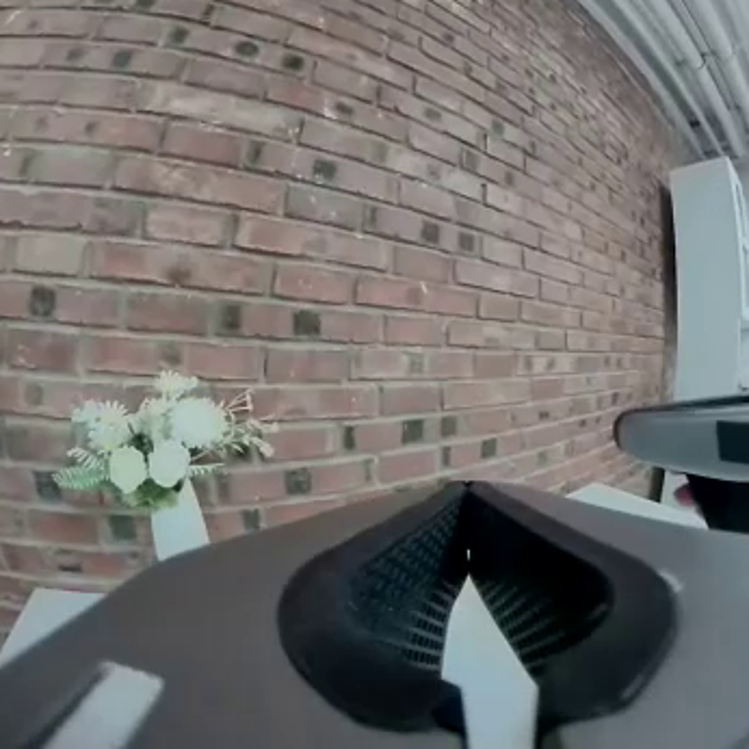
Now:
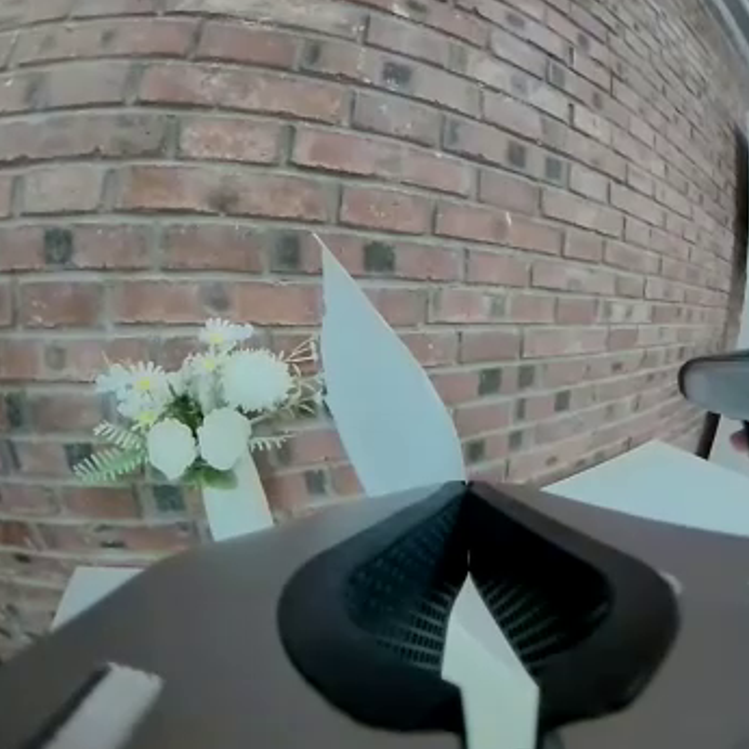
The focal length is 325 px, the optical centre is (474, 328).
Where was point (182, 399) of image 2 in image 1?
[138, 436]
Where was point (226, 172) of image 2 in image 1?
[181, 251]
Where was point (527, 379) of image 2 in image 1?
[450, 429]
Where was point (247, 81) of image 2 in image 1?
[201, 176]
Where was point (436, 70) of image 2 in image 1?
[358, 164]
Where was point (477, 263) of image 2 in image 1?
[395, 326]
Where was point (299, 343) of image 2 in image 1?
[237, 394]
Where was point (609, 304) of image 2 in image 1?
[529, 357]
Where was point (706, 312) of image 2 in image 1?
[639, 358]
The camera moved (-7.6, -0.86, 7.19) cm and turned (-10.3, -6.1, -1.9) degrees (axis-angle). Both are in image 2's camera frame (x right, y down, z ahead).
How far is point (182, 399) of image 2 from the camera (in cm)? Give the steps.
Same point in image 1: (138, 436)
Lens distortion: too large to triangulate
Estimated depth ≈ 23.7 cm
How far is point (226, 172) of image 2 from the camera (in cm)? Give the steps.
Same point in image 1: (181, 251)
Lens distortion: too large to triangulate
Estimated depth ≈ 27.1 cm
